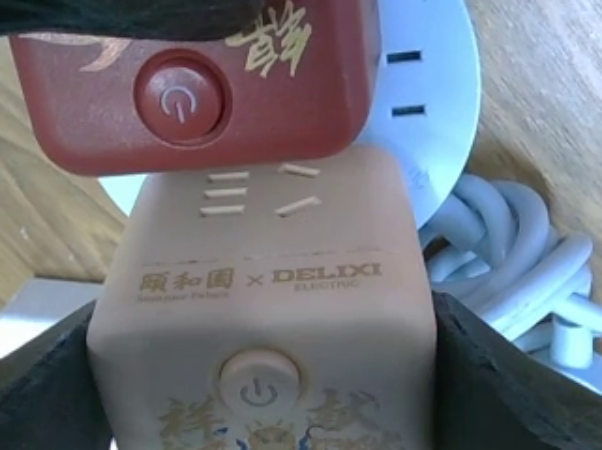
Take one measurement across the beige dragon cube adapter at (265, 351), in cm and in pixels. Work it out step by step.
Actual size ~ 5.4 cm
Opposite edges: (96, 376), (434, 328)
Size in the image = sqrt((434 - 96)**2 + (376 - 328)**2) = 341 px
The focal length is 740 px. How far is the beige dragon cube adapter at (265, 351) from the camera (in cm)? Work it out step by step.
Distance = focal length * actual size / size in the image = 740 * 5.4 / 341 = 11.7 cm
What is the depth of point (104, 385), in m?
0.12
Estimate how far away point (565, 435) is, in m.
0.08
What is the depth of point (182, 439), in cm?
12.3
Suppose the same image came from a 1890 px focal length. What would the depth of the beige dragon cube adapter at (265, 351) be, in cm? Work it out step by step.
Distance = focal length * actual size / size in the image = 1890 * 5.4 / 341 = 29.9 cm
